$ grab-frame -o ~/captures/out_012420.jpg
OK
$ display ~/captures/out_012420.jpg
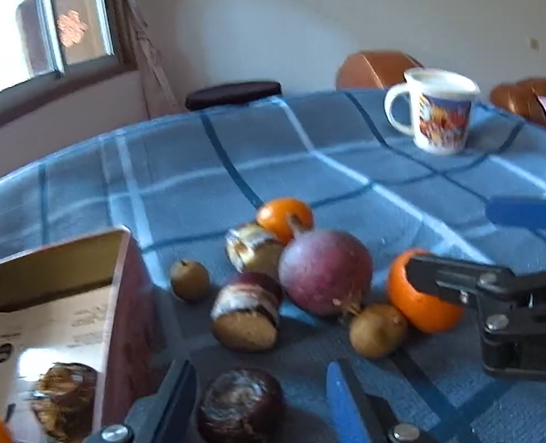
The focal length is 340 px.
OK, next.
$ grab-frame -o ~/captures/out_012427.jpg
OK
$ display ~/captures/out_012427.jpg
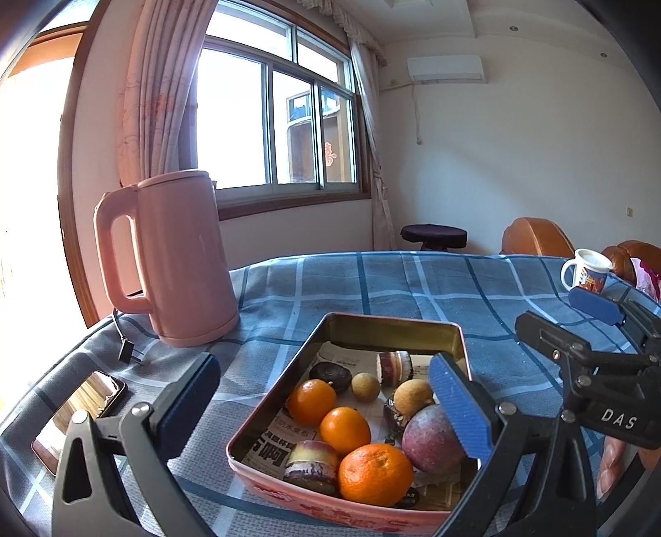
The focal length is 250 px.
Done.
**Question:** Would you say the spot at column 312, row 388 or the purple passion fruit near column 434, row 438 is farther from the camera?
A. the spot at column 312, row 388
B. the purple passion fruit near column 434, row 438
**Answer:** A. the spot at column 312, row 388

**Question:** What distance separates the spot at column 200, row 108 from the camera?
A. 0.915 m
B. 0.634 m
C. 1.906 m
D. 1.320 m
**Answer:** A. 0.915 m

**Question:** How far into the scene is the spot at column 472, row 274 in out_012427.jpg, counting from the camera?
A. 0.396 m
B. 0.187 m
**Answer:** A. 0.396 m

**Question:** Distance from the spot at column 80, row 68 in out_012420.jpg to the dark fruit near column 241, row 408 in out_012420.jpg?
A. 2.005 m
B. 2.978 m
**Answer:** A. 2.005 m

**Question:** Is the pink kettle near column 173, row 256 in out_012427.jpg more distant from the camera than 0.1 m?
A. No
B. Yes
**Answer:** B. Yes

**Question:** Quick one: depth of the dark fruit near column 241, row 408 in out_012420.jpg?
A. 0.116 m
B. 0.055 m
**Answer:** A. 0.116 m

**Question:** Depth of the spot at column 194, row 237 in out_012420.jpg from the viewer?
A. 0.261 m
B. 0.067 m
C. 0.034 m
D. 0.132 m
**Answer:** A. 0.261 m

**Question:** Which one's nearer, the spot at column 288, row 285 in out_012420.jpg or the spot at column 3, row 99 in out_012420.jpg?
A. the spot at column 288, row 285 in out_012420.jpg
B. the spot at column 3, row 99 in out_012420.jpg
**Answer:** A. the spot at column 288, row 285 in out_012420.jpg

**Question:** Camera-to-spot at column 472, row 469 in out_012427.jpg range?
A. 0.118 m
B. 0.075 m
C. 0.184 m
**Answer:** A. 0.118 m

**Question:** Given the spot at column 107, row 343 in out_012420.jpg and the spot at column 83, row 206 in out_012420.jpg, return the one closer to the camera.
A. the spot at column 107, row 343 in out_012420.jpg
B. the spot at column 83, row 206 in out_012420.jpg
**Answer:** A. the spot at column 107, row 343 in out_012420.jpg

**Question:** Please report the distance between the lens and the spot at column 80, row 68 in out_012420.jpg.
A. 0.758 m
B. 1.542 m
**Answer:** B. 1.542 m

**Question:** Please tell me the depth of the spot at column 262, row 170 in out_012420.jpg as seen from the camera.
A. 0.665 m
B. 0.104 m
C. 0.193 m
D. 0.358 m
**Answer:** D. 0.358 m

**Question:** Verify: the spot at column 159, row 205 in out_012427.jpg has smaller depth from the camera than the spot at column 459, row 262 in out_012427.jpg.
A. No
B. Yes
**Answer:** B. Yes

